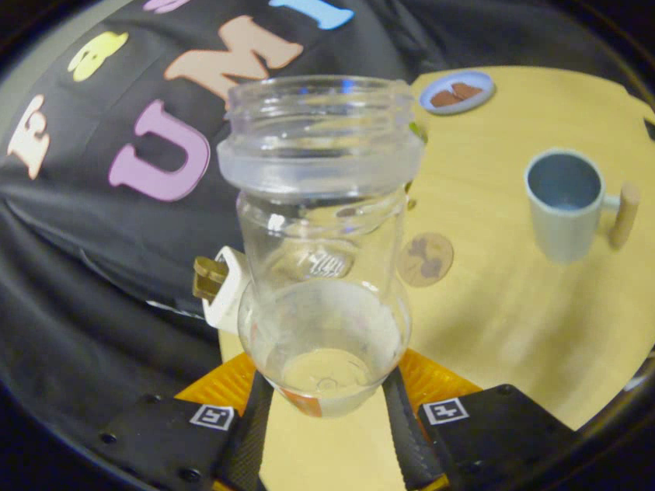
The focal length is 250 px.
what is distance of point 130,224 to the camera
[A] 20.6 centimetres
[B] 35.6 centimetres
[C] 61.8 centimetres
C
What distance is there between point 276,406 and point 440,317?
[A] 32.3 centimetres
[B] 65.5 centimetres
A
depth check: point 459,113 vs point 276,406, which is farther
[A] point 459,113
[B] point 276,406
A
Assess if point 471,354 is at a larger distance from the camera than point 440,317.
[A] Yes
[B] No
B
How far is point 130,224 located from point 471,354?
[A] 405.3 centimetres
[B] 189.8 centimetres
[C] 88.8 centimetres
C
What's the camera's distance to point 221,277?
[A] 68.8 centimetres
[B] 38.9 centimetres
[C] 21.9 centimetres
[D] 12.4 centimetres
B
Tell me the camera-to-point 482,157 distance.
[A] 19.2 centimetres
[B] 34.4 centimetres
B
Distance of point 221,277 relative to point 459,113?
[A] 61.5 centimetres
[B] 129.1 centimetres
A
